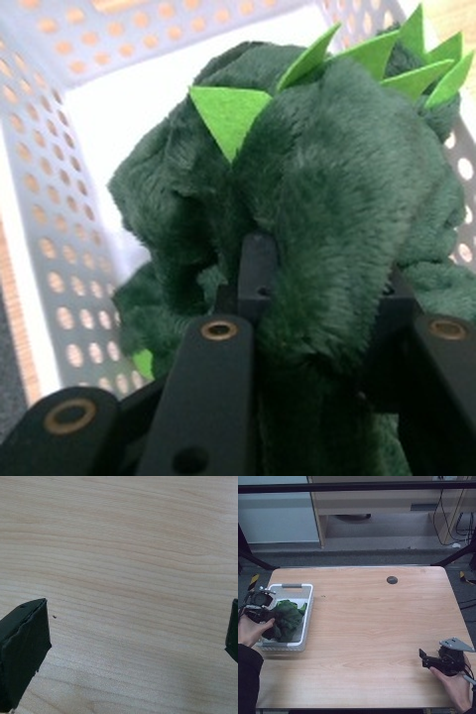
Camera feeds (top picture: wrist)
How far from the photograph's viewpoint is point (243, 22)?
244 millimetres

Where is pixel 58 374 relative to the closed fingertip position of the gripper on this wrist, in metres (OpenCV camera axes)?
(-0.075, 0.037, 0.032)

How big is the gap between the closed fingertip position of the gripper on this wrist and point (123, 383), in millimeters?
113

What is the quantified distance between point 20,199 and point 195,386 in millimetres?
131

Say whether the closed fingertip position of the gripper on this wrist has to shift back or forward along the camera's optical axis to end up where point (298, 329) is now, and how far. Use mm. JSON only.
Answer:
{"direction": "back", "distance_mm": 42}

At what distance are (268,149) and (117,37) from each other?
180 millimetres

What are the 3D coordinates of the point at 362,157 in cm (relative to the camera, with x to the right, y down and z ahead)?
(2.2, -1.4, 7.5)

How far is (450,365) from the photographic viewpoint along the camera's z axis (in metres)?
0.062

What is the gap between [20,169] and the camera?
171 mm

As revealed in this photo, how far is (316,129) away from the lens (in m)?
0.082

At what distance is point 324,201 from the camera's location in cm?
7.5

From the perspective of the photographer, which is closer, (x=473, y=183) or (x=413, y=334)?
(x=413, y=334)

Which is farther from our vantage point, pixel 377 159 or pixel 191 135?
pixel 191 135

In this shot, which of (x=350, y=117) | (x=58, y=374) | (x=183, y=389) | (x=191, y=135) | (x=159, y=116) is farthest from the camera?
(x=159, y=116)

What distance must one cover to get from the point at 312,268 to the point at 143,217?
6.9 cm

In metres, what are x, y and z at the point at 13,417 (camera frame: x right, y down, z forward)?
(-0.416, 0.333, 0.818)

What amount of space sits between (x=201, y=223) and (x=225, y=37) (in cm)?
16.5

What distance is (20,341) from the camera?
0.740ft

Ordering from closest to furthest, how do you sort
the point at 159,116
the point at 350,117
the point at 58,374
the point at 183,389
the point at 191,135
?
the point at 183,389 < the point at 350,117 < the point at 191,135 < the point at 58,374 < the point at 159,116

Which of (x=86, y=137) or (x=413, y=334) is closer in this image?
(x=413, y=334)

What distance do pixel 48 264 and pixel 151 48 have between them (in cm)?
14.1

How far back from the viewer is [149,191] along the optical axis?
0.126 metres

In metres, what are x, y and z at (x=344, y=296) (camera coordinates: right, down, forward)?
(0.017, 0.010, 0.069)

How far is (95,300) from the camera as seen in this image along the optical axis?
0.626ft

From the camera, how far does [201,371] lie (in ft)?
0.206

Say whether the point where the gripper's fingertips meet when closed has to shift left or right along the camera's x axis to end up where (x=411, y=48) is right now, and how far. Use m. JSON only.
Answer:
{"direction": "right", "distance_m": 0.044}

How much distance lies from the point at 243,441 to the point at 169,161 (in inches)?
3.21
